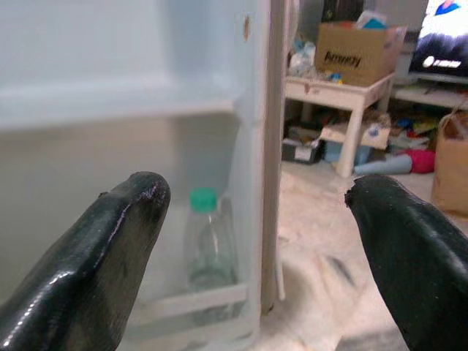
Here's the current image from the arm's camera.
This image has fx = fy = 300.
Q1. In a top-to-bottom list of what's in the photo, would the bottle seen at (210,256) be placed after the green cap seen at (203,199)?
A1. yes

Q2. Tearing strips off a print of this image starting at its top, which of the bottle seen at (210,256) or the green cap seen at (203,199) is torn away first?
A2. the green cap

